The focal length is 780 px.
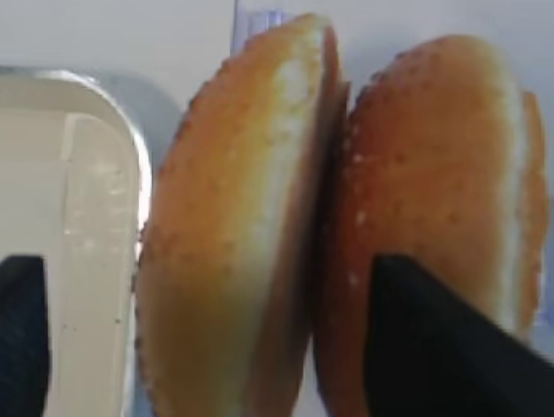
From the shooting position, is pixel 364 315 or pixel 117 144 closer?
pixel 364 315

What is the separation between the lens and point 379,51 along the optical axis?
222mm

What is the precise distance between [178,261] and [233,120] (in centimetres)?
2.5

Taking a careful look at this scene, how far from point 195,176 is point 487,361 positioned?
0.056 meters

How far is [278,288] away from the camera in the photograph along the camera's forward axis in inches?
4.96

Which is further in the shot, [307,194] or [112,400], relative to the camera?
[112,400]

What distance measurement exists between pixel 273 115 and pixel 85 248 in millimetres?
125

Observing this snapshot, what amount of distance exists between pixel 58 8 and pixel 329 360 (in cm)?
14.5

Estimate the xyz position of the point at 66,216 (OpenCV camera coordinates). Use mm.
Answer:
(-64, 3, 234)

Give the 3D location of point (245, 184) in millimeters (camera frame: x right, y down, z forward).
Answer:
(-5, -4, 123)

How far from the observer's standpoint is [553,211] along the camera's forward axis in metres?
0.218

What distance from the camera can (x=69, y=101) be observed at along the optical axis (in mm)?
226

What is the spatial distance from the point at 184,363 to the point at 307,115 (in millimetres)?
45

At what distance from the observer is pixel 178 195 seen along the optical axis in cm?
12.8

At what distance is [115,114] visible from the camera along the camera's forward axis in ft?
0.730

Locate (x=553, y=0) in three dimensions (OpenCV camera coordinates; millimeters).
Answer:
(74, -56, 215)

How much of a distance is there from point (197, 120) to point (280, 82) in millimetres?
16

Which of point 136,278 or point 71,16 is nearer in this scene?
point 136,278

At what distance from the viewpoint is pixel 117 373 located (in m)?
0.234

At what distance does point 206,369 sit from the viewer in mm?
127

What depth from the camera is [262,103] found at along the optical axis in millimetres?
127

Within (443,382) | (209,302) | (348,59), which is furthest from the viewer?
(348,59)

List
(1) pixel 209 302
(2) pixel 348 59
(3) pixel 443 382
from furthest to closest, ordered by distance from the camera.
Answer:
(2) pixel 348 59
(1) pixel 209 302
(3) pixel 443 382
